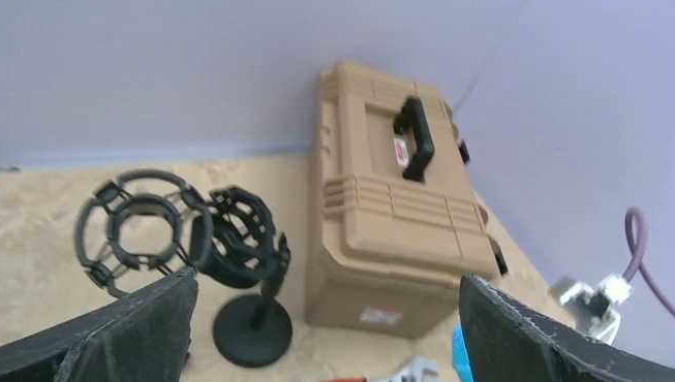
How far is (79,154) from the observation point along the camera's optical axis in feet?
2.398

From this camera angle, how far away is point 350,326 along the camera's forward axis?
0.660 metres

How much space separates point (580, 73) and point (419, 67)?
307mm

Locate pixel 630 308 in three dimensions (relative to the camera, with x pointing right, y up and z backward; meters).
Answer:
(0.536, -0.214, -0.781)

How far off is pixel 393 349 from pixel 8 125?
654 mm

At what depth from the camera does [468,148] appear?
1.086 m

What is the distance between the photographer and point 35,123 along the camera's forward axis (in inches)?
26.22

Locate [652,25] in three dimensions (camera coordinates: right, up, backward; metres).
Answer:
(0.519, 0.273, -0.718)

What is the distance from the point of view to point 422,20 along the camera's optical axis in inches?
32.68

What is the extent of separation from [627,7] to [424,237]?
0.577 metres

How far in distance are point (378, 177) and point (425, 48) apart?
0.416m

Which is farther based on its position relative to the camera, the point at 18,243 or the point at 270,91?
the point at 270,91

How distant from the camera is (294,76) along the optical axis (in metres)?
0.804

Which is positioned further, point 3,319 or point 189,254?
point 3,319

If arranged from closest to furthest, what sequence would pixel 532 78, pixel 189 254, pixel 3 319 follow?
1. pixel 189 254
2. pixel 3 319
3. pixel 532 78

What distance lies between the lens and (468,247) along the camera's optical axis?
55.8 centimetres

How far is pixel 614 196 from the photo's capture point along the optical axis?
0.791 m

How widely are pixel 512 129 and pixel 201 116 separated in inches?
25.65

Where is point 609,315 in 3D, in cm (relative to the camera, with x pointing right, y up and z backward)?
(22.4, -10.2, -35.1)

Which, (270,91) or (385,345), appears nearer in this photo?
(385,345)

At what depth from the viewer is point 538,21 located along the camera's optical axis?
2.944 ft

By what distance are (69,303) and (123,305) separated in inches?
21.65

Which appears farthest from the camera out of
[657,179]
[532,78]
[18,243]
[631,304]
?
[532,78]
